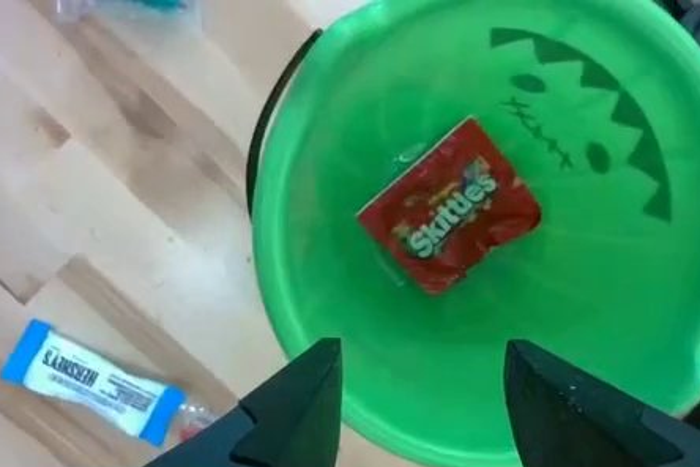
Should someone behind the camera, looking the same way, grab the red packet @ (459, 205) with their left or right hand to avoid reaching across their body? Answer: right
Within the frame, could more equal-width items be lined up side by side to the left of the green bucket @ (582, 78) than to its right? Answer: yes
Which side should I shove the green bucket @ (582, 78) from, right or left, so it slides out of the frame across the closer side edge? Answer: left
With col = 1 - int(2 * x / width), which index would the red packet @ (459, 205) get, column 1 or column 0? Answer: column 0
